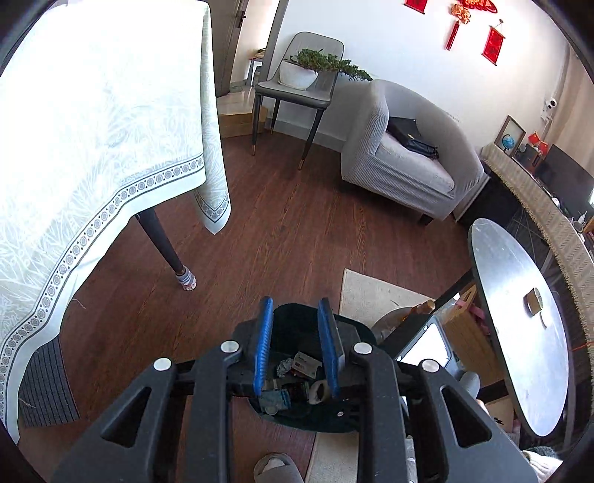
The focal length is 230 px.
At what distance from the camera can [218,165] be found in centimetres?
36.2

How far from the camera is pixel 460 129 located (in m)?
0.994

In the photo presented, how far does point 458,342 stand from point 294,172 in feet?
3.766

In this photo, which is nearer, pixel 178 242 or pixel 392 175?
pixel 178 242

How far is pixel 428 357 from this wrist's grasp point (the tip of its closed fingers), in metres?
0.137

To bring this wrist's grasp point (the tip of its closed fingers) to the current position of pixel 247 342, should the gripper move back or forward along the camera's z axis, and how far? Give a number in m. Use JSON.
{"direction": "back", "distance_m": 0.042}

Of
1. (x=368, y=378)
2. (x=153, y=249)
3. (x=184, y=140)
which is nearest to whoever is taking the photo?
(x=368, y=378)

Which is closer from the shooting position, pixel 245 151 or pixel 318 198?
pixel 318 198

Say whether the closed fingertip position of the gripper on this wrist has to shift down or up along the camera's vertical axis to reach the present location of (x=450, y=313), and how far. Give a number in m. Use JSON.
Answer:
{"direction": "down", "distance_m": 0.106}

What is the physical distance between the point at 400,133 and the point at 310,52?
65.5 cm

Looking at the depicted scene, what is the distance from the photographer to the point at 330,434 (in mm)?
465

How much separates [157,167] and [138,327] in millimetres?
532

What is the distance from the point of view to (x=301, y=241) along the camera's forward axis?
0.918 m

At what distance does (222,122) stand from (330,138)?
0.799m

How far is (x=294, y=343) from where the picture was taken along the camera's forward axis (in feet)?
1.837

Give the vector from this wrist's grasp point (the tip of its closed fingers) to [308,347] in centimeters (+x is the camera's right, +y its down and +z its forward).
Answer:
(3.6, 23.2, 43.2)

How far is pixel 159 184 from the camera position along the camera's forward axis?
0.869 feet

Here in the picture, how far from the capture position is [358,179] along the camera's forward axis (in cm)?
108.2

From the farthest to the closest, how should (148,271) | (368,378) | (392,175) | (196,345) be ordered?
(392,175)
(148,271)
(196,345)
(368,378)

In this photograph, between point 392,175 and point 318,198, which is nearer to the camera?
point 392,175

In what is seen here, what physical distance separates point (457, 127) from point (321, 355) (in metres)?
1.455

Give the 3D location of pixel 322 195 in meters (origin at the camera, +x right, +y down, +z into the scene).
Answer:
(0.145, -0.263, 1.166)

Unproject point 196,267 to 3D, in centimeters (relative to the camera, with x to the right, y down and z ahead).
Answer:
(-33.2, 7.1, 72.2)

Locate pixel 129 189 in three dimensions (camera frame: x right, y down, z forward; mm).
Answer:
(-210, -72, 228)

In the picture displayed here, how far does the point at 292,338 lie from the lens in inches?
21.27

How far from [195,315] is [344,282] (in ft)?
1.738

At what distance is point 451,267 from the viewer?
1072mm
